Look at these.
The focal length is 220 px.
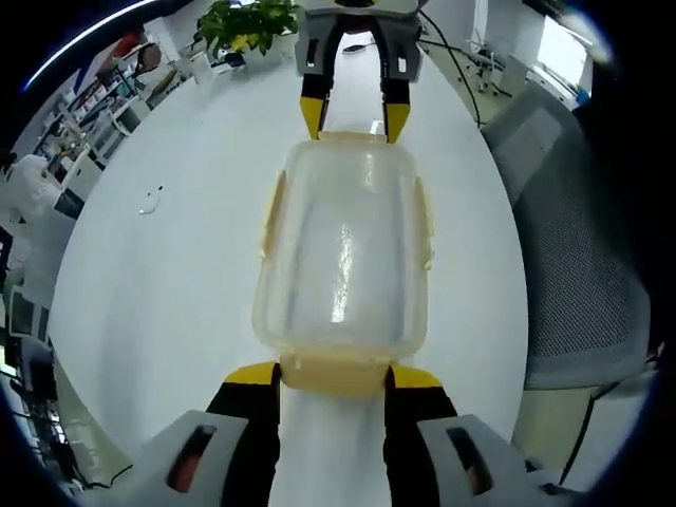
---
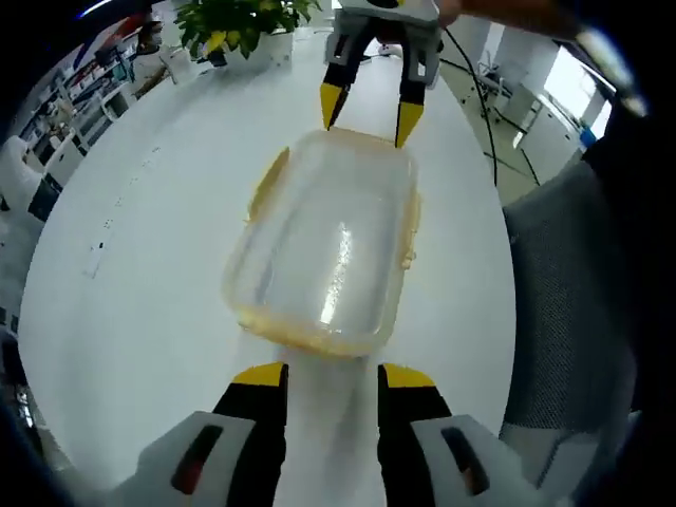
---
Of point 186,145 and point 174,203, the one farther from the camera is point 186,145.
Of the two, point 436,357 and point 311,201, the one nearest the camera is point 436,357.
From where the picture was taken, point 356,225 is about 22.7cm away.
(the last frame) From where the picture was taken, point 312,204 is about 23.4cm away.
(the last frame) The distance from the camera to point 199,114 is 32.4cm.
